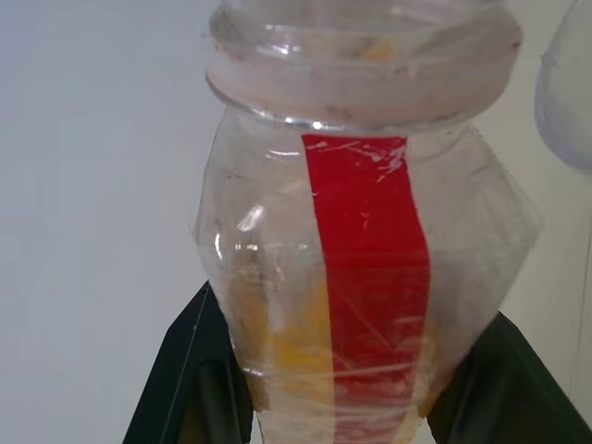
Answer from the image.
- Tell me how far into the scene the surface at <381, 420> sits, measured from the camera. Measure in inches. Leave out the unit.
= 2.7
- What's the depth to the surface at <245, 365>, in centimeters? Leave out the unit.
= 6.6
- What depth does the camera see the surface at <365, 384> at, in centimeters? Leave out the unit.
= 6.3
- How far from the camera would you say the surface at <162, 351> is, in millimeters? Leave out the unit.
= 63
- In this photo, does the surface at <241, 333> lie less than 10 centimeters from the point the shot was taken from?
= yes
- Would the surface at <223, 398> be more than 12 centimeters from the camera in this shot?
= no
